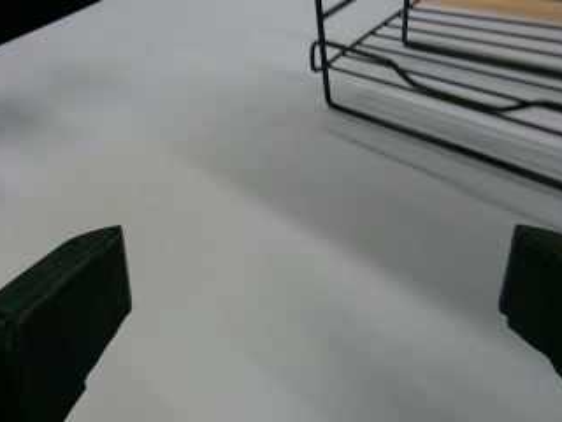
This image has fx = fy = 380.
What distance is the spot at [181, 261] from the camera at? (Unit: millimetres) about 209 millimetres
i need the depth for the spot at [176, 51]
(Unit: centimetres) about 39.8 centimetres
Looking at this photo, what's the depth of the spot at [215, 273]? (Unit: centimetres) about 20.1 centimetres
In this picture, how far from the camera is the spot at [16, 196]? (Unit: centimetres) about 27.2 centimetres
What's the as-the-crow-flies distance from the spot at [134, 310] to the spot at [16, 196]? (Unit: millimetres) about 153 millimetres
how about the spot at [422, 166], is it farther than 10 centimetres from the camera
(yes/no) yes
